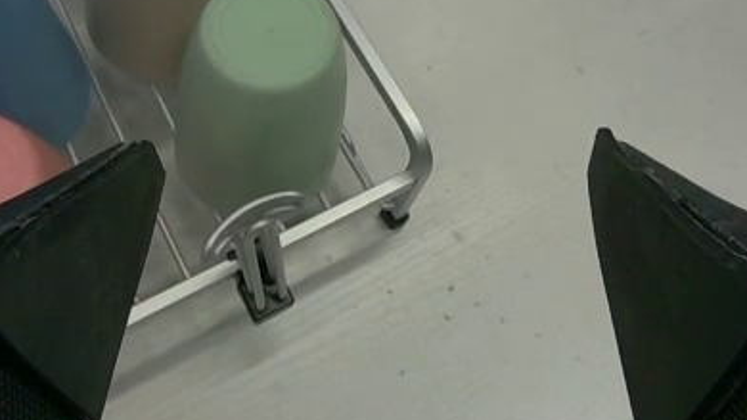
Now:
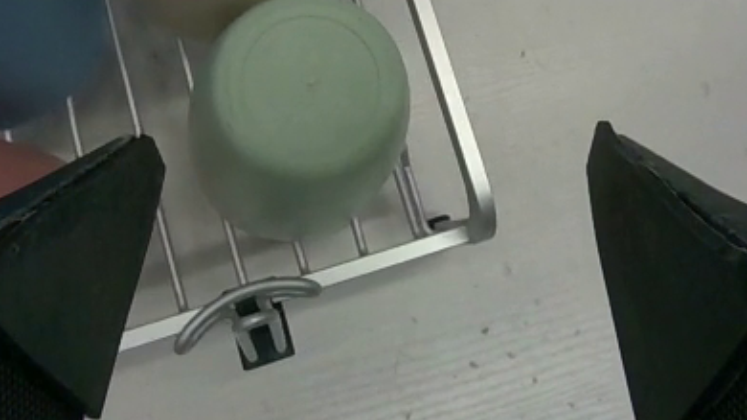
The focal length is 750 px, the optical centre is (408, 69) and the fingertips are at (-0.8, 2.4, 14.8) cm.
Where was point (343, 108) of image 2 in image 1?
[298, 43]
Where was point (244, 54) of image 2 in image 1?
[219, 17]
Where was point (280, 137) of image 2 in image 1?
[256, 65]
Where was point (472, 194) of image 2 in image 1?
[407, 131]
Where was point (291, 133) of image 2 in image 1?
[264, 62]
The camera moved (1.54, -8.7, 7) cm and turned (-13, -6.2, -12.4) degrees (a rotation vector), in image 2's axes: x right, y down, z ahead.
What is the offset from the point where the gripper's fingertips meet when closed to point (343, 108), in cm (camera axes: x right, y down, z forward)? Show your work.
Same point in image 1: (298, 43)
Lens distortion: small
Without the rotation = (298, 43) rotated by (13, 6.2, 12.4) degrees = (404, -145)
Parallax in y = -145 - 108 = -253 px
Pixels from centre = -145 - 69 = -214 px
Depth = (focal length * move down - pixels from centre * move ahead) / parallax = (750 * (-8.7) - (-214) * 7) / (-253) = (-6525 - (-1498)) / (-253) = -5027 / (-253) = 19.9 cm
Right of the camera = (x - centre x) * depth / focal length = (343 - 408) * 19.9 / 750 = -1.7 cm
Down from the camera = (y - centre y) * depth / focal length = (108 - 69) * 19.9 / 750 = 1.0 cm
Offset = (right, down, depth) - fingertips = (-1.7, 1.0, 19.9) - (-0.8, 2.4, 14.8) = (-0.9, -1.4, 5.1) cm
If I closed now, would that point be between the fingertips? no
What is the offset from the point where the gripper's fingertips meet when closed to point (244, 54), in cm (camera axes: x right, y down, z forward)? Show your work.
Same point in image 1: (219, 17)
Lens distortion: small
Without the rotation = (219, 17) rotated by (13, 6.2, 12.4) degrees = (331, -188)
Parallax in y = -188 - 54 = -242 px
Pixels from centre = -188 - 69 = -257 px
Depth = (focal length * move down - pixels from centre * move ahead) / parallax = (750 * (-8.7) - (-257) * 7) / (-242) = (-6525 - (-1799)) / (-242) = -4726 / (-242) = 19.5 cm
Right of the camera = (x - centre x) * depth / focal length = (244 - 408) * 19.5 / 750 = -4.3 cm
Down from the camera = (y - centre y) * depth / focal length = (54 - 69) * 19.5 / 750 = -0.4 cm
Offset = (right, down, depth) - fingertips = (-4.3, -0.4, 19.5) - (-0.8, 2.4, 14.8) = (-3.5, -2.8, 4.7) cm
If I closed now, would that point be between the fingertips? no
